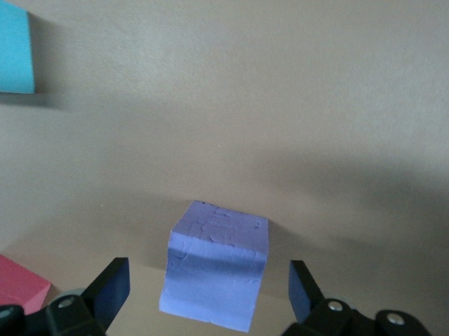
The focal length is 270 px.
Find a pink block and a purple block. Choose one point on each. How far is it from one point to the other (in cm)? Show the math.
Pink block: at (24, 288), depth: about 24.4 cm
Purple block: at (219, 244), depth: about 16.5 cm
Difference across the image: about 18.9 cm
Depth difference = 24.4 - 16.5 = 7.9 cm
Straight-line distance = sqrt(difference across the image^2 + depth difference^2) = sqrt(18.9^2 + 7.9^2) = 20.5 cm
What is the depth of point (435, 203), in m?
0.200
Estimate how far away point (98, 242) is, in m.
0.242
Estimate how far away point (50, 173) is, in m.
0.232
